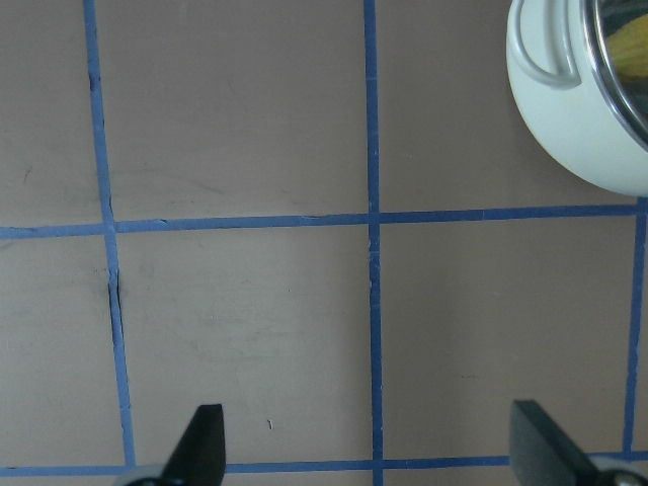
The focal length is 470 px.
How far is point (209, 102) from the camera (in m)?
0.411
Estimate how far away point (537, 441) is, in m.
0.127
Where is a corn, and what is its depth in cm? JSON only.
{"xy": [629, 43], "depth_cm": 31.6}
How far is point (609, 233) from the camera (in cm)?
42.1
